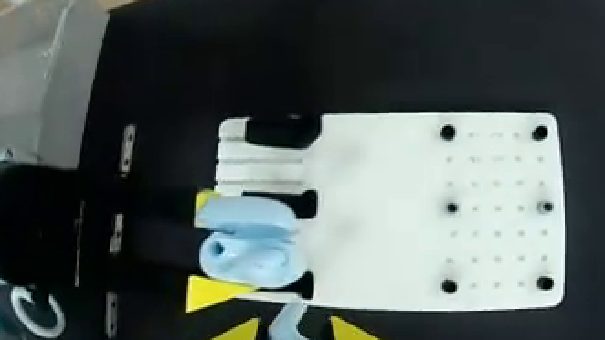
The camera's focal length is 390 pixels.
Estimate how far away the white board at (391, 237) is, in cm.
31.4
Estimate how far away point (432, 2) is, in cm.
32.5
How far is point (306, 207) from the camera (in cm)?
29.2
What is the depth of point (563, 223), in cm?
26.1
